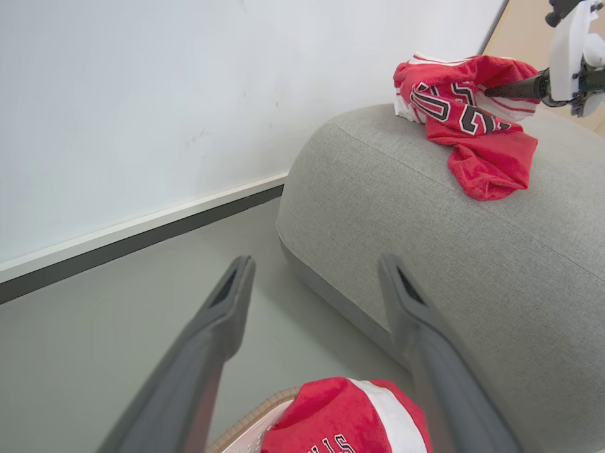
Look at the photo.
Compute the norm of the vector from the white wall @ (94,125) to the shorts @ (345,416). [centimetres] Round it.

About 47cm.

Compute the norm of the vector from the grey seat @ (503,263) to the red numbered jersey @ (472,125). [centimetres] Round it.

About 18cm.

Compute the norm of the vector from the point at (329,258) to the point at (515,53). [centimetres] Round it.

About 138cm.

Compute the norm of the vector from the point at (58,29) to the point at (424,109). [centimetres] Round it.

About 44cm.

Compute the norm of the vector from the point at (362,128) to the point at (210,43). [centimetres] Round it.

About 27cm.

how much further back is the point at (362,128) compared to the grey seat @ (503,263)
[centimetres] Round it.

About 11cm.

